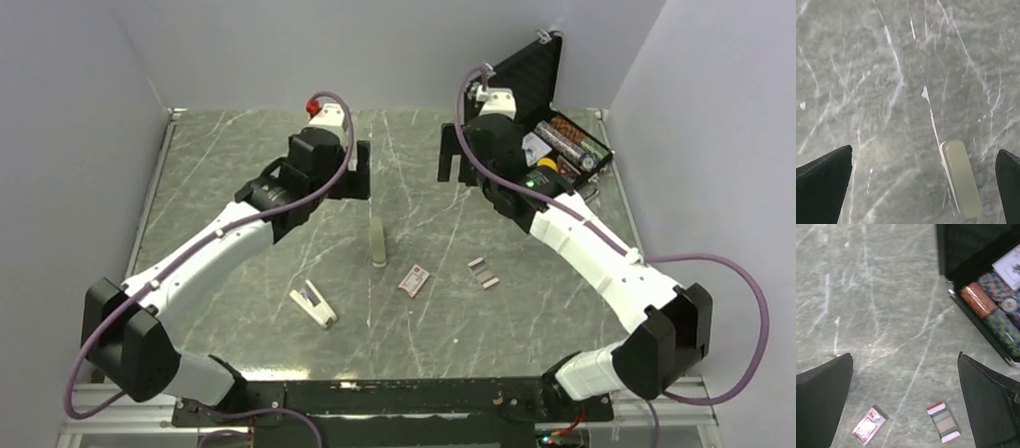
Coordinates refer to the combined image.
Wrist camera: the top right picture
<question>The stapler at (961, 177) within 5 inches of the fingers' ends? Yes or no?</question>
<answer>no</answer>
